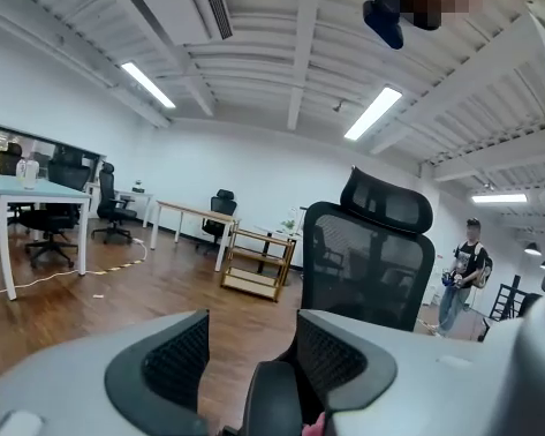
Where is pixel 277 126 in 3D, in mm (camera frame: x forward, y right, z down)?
(3246, 114, -1807)

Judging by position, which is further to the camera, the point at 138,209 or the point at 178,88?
the point at 138,209

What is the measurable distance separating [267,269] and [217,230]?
112.3 centimetres

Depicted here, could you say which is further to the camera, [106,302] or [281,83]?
[281,83]

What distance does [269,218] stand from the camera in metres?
3.388

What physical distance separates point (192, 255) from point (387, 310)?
2688 mm

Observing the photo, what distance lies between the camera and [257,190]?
132.73 inches

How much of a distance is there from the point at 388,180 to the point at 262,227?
2869mm

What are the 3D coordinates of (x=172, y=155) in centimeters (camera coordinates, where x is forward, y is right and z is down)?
(338.0, -218.3, -142.5)

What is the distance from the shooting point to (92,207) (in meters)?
2.534

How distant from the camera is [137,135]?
332.0 centimetres

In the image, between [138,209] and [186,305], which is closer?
[186,305]

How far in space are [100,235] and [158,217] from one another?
102.7cm

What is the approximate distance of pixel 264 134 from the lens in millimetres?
3320

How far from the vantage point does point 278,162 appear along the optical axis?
3336 millimetres

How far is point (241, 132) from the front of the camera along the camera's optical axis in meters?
3.333

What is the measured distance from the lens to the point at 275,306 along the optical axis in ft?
5.724
